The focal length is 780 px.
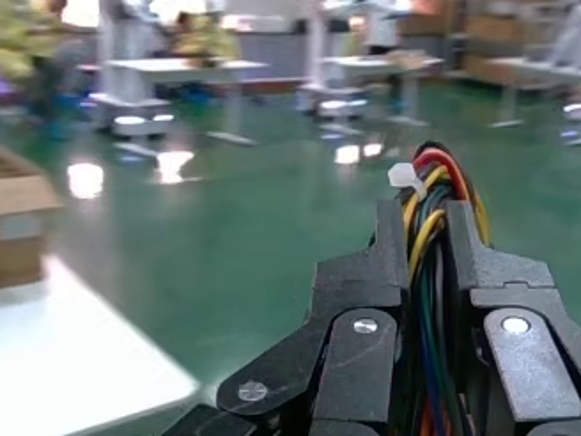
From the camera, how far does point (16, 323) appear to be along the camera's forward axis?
72.46 inches

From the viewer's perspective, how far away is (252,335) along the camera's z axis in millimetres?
3079

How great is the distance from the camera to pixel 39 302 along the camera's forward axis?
1949 mm

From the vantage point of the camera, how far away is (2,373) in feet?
5.337

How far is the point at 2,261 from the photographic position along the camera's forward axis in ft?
6.534

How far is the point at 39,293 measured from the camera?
6.542 ft

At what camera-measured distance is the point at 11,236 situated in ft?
6.491
